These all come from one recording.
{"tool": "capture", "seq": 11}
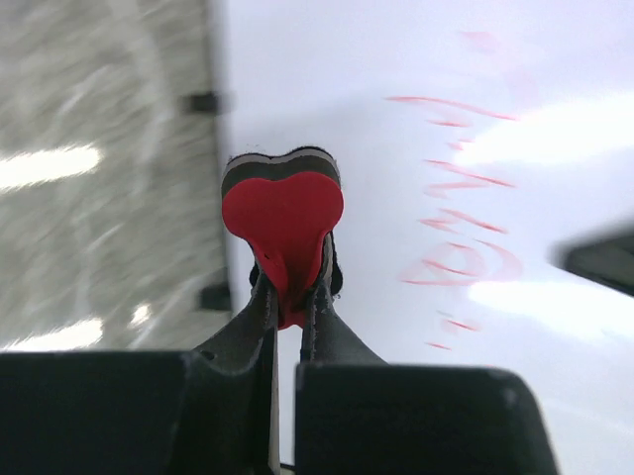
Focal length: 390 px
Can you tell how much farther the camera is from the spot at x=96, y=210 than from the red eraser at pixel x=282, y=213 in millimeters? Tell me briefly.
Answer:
159 mm behind.
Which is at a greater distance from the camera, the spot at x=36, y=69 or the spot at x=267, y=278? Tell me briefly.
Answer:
The spot at x=36, y=69, I'd say.
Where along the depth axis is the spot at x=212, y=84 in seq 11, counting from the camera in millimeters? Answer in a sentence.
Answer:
It's about 294 mm away.
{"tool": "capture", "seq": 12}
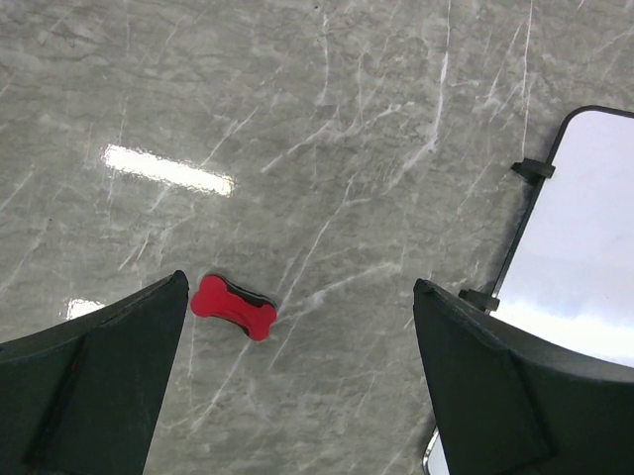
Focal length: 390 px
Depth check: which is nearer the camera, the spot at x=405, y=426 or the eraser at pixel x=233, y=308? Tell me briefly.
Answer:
Closer: the eraser at pixel x=233, y=308
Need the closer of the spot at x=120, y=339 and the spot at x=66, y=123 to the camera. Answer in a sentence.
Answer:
The spot at x=120, y=339 is closer to the camera.
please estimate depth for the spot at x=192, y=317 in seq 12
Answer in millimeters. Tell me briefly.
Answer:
Estimated at 348 mm.
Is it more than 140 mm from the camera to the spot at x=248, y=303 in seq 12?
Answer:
Yes
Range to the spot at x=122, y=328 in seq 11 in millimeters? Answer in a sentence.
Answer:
I'd estimate 294 mm.
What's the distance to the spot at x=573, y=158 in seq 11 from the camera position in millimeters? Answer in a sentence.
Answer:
It's 218 mm away.
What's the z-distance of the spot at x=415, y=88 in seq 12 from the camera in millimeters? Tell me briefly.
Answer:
389 mm.
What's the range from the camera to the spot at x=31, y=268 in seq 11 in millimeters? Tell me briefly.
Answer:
262 mm, roughly.
